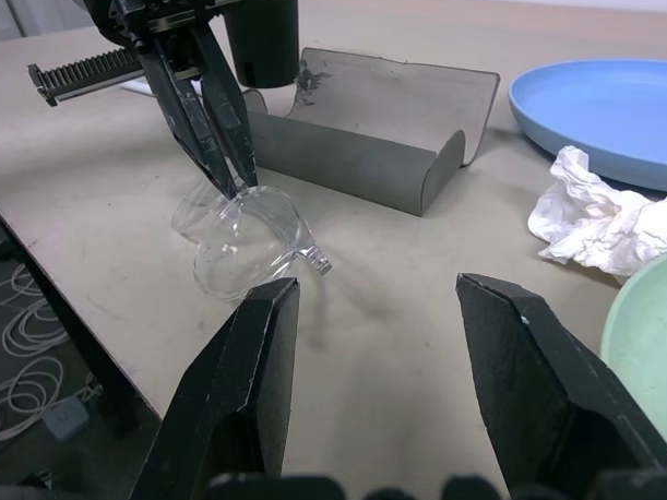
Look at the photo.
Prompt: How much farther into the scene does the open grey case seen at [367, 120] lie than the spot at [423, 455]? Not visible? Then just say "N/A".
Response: That's about 171 mm.

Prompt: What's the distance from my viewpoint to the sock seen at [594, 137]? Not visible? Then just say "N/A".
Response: N/A

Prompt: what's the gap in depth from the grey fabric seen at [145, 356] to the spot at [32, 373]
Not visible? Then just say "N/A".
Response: N/A

